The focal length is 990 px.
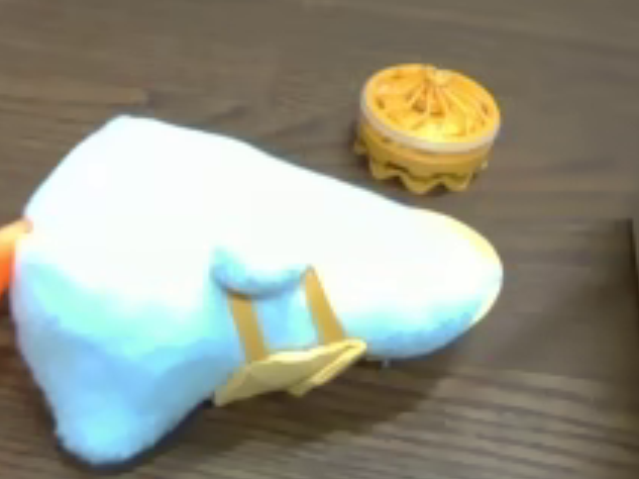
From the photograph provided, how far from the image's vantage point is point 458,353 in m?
0.308

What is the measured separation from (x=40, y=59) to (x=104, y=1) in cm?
5.3

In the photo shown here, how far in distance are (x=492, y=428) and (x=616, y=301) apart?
0.250ft

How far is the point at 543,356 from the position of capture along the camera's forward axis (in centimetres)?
31.1

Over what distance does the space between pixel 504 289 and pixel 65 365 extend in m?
0.155

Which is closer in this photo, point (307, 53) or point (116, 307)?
point (116, 307)

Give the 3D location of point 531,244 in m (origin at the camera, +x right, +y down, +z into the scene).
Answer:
(0.074, 0.002, 0.351)

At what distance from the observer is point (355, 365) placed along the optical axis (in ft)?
0.981

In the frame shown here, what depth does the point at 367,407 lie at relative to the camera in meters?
0.287

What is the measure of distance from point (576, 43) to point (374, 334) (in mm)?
257

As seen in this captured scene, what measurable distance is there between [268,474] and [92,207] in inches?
3.44

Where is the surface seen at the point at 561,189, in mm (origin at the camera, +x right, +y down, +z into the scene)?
(90, -18, 377)

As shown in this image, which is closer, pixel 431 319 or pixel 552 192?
pixel 431 319

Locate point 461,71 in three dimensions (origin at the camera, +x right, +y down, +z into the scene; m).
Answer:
(0.061, -0.072, 0.431)

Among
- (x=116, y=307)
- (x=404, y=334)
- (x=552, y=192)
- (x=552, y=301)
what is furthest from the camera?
(x=552, y=192)

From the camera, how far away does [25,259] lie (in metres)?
0.234

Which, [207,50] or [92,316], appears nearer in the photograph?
[92,316]

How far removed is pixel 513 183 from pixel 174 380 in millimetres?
182

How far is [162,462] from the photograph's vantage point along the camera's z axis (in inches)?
10.37

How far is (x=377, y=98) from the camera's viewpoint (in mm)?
363

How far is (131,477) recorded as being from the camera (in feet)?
0.849

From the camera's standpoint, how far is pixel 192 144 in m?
0.261

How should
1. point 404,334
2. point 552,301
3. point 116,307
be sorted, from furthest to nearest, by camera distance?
point 552,301 → point 404,334 → point 116,307
